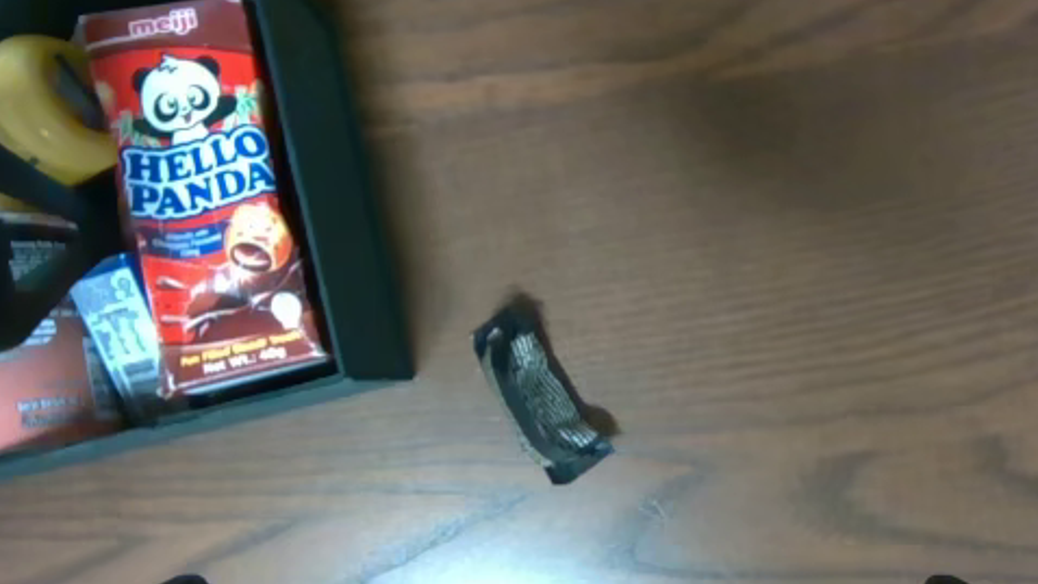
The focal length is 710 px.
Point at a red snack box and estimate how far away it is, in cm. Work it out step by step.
Pixel: (174, 66)
Endpoints: (128, 208), (275, 175)
Span in the image = √((275 − 128)² + (208 − 175)²) = 151 px
True span ≈ 5.4 cm
Depth = focal length × true span / span in the image = 710 × 5.4 / 151 = 25.4 cm
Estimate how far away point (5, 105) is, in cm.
27.6
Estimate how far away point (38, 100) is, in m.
0.28
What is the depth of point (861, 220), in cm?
32.1
